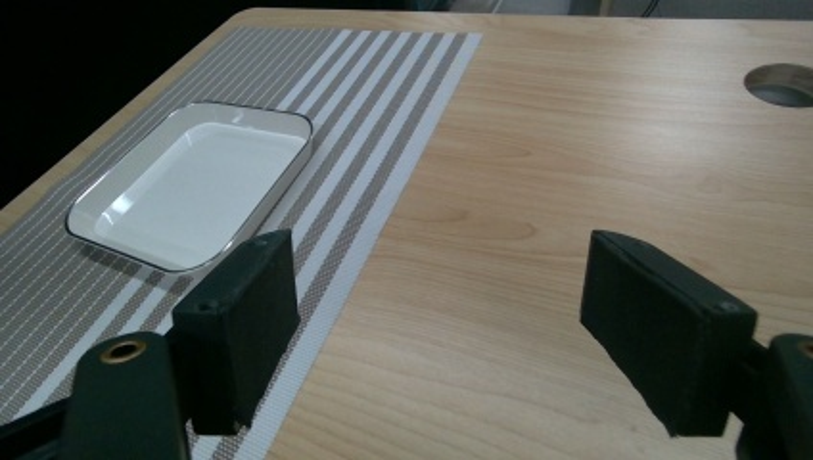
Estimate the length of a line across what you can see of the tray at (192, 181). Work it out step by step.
Real size ≈ 15.7 cm
Edge pixels: (122, 254), (280, 112)
Apparent size = √((280 - 122)² + (254 - 112)²) = 212 px
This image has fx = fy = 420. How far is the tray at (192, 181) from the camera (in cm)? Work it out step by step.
Distance = focal length · real size / apparent size = 420 · 15.7 / 212 = 31.1 cm
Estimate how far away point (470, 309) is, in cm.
22.1
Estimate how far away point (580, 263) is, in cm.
22.5
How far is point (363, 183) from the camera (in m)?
0.29
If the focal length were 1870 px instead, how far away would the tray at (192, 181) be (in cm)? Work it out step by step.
Distance = focal length · real size / apparent size = 1870 · 15.7 / 212 = 138.5 cm
